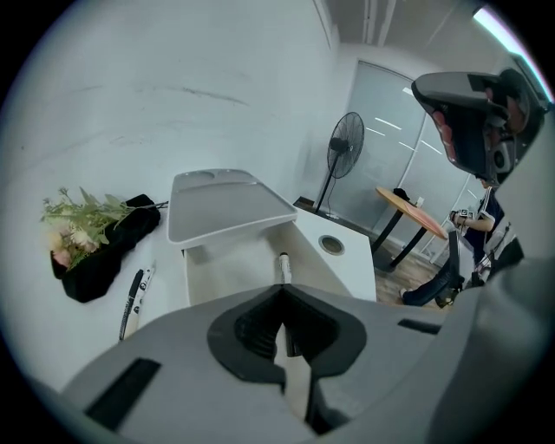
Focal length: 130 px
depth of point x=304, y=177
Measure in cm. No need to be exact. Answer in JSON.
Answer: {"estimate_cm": 208}
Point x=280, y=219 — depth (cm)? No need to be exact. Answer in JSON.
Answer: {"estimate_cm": 20}
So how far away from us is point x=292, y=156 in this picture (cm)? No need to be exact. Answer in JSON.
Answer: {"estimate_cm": 119}
